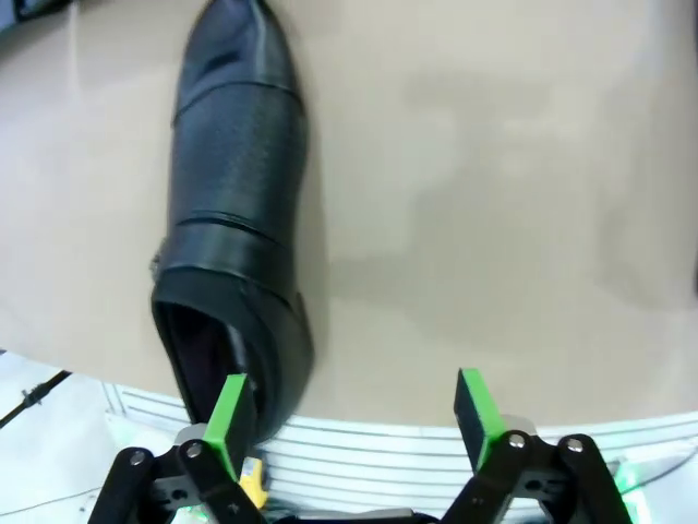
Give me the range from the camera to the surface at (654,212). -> 19.9 cm
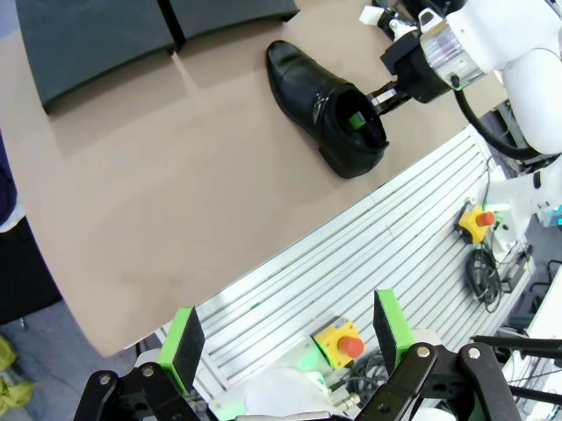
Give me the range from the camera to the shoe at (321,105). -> 44.5 cm
